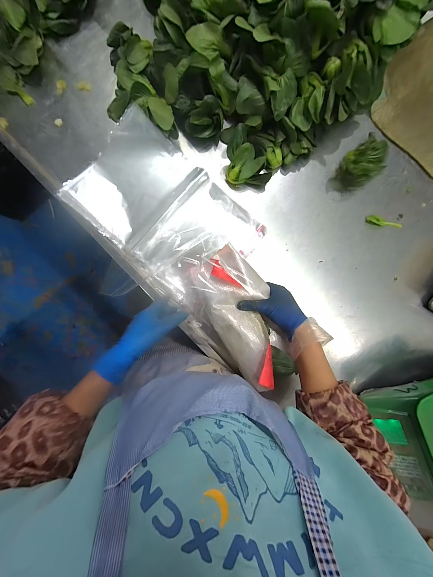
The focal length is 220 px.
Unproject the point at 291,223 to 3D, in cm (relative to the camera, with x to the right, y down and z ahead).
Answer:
(17.5, -15.1, 50.9)

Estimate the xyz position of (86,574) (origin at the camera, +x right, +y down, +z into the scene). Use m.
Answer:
(-0.078, 0.173, 0.133)

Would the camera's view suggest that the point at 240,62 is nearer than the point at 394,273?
Yes

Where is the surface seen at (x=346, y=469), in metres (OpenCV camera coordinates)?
(0.150, 0.209, 0.253)

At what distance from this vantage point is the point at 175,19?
1.361ft

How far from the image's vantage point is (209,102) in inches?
16.42

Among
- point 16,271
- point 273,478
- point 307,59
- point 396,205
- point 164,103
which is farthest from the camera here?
point 16,271

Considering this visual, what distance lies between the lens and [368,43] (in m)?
0.386

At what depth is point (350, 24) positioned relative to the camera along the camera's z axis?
38.9cm

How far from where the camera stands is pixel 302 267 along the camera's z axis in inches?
20.48

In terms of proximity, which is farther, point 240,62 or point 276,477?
point 240,62

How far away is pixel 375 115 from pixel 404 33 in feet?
0.497

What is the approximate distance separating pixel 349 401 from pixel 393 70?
26.27 inches

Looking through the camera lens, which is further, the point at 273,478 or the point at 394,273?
the point at 394,273

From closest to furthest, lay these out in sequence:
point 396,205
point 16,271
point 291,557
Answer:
point 291,557
point 396,205
point 16,271

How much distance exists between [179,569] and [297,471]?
5.28 inches

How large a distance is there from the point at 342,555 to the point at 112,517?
7.18 inches

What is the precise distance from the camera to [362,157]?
0.474 m

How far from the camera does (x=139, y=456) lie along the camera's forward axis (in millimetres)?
193

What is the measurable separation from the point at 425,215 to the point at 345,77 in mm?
357

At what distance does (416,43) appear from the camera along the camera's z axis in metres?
0.438

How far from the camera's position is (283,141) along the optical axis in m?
0.471

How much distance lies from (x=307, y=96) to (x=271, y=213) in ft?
0.701
